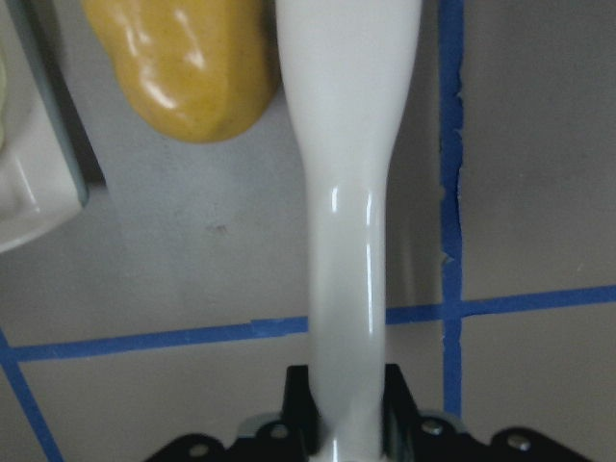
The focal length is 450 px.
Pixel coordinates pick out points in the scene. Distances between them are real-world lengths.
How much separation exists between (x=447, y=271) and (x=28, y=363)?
0.739 feet

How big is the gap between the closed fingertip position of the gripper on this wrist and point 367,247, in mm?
64

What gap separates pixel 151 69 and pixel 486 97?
0.13 metres

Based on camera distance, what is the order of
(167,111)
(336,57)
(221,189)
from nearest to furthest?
(336,57) < (167,111) < (221,189)

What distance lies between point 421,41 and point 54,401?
264 millimetres

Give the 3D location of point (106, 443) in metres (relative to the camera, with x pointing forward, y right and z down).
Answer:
(0.262, -0.119, 0.124)

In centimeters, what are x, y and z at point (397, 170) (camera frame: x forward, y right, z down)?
(19.6, 3.8, -2.7)

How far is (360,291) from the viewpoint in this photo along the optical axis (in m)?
0.13

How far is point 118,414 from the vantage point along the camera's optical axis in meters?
0.25

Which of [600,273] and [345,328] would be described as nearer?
[345,328]

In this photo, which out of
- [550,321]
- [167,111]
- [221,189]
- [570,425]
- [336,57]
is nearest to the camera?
[336,57]

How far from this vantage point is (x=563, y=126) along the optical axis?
0.615ft

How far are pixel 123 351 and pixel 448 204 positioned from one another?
0.593 feet

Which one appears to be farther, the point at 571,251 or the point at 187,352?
the point at 187,352

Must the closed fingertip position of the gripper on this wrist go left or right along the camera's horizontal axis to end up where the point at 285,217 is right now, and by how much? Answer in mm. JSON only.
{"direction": "left", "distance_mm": 23}

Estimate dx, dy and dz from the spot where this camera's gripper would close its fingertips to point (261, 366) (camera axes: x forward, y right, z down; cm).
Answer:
(7.8, -3.8, 1.3)

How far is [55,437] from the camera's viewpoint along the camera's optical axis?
261 mm

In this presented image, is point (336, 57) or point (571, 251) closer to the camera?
point (336, 57)

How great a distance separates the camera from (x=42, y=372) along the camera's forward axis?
0.795ft

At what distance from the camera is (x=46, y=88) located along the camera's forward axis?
184 millimetres

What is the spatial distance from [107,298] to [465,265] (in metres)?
0.18

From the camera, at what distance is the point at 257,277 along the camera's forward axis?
0.22 m

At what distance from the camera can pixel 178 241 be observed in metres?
0.21

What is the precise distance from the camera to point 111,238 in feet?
0.69

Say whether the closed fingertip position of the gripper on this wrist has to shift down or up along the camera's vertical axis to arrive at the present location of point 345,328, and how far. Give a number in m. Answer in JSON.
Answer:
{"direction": "up", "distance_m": 0.030}

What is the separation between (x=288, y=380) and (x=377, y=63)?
0.10 m

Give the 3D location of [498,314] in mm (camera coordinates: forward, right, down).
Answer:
(224, 95, 41)
